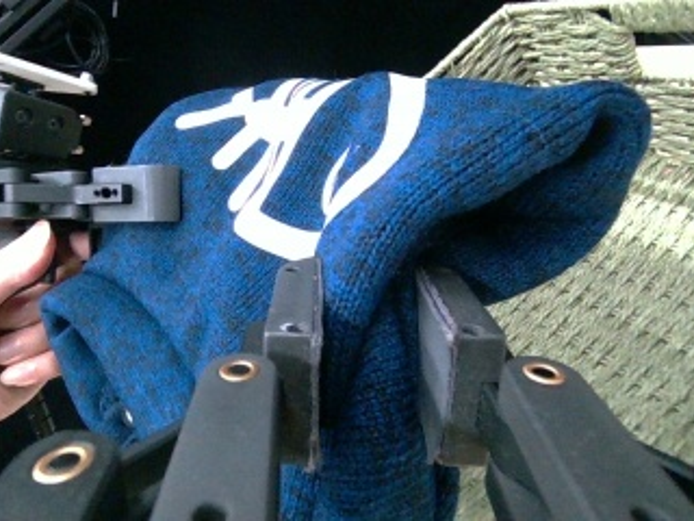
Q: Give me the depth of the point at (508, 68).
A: about 35.1 cm
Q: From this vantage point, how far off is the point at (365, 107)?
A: about 12.6 cm
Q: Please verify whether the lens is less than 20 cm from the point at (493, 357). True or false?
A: true
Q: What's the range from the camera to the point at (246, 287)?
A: about 13.7 cm
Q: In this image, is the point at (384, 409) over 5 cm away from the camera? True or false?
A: true
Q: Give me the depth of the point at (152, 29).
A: about 75.3 cm
